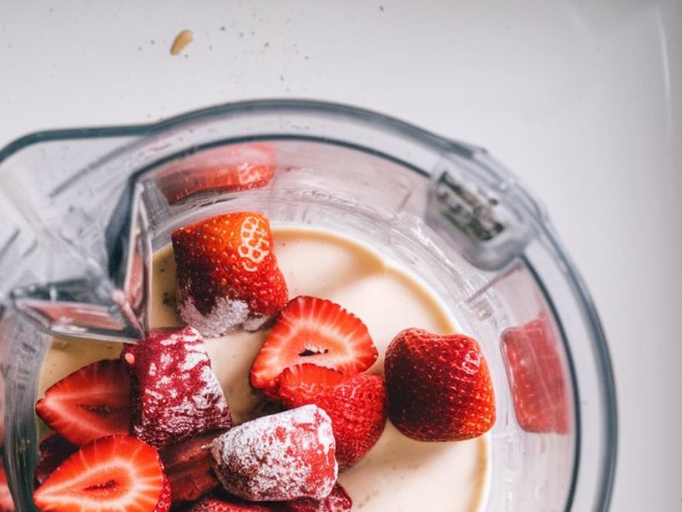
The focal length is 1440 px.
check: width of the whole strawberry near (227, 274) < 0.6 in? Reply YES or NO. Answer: NO
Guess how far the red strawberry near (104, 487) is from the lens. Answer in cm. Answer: Maybe 40.1 cm.
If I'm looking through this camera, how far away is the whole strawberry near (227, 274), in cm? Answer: It's roughly 40.1 cm from the lens.
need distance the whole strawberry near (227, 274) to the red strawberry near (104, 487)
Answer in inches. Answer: 2.7 in
